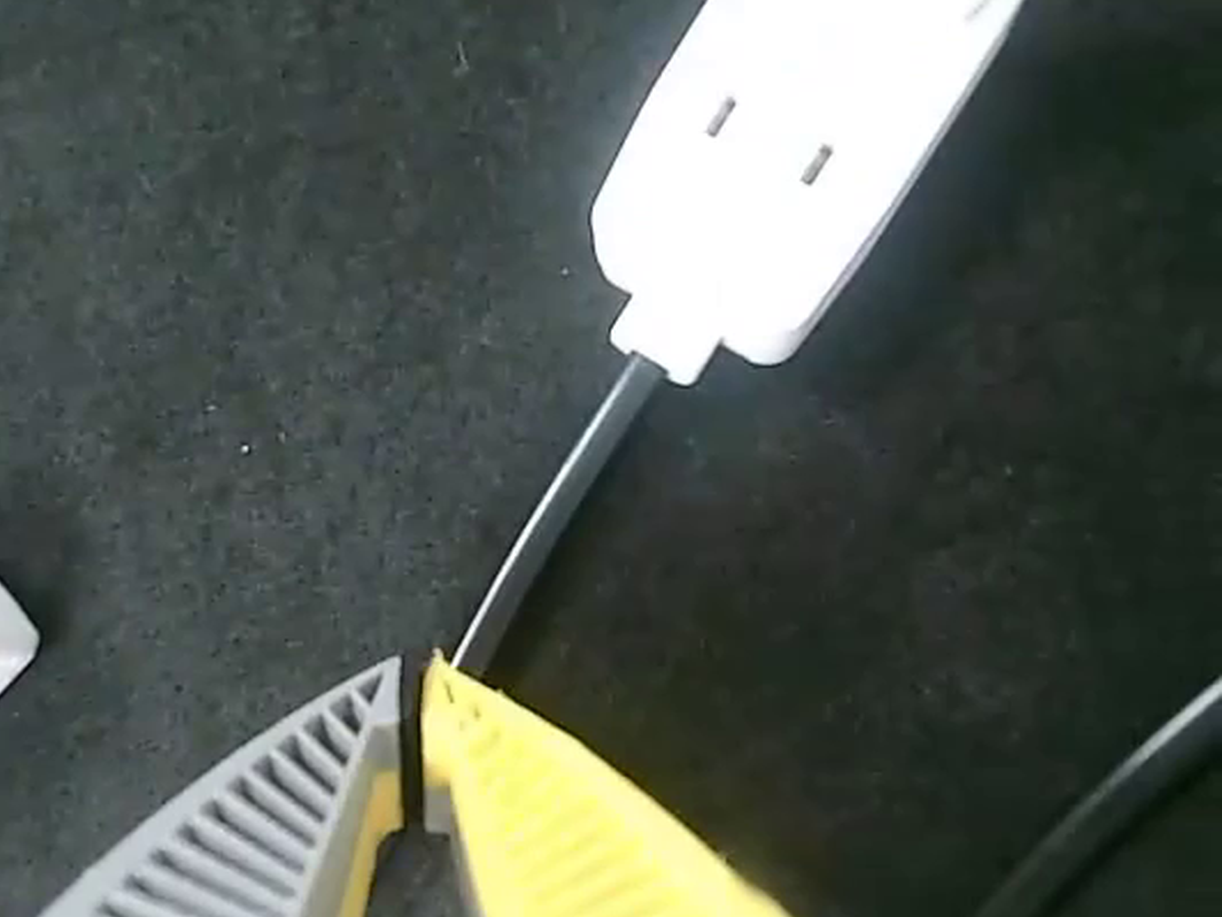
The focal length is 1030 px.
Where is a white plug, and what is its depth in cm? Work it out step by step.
Pixel: (800, 106)
Opposite edges: (667, 67), (891, 211)
Apparent span = √((891 - 667)² + (211 - 67)²) = 266 px
Physical span ≈ 2.9 cm
Depth = focal length × physical span / apparent span = 1030 × 2.9 / 266 = 11.2 cm
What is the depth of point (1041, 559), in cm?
12.6
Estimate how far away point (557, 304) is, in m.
0.14
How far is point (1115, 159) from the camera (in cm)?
12.8
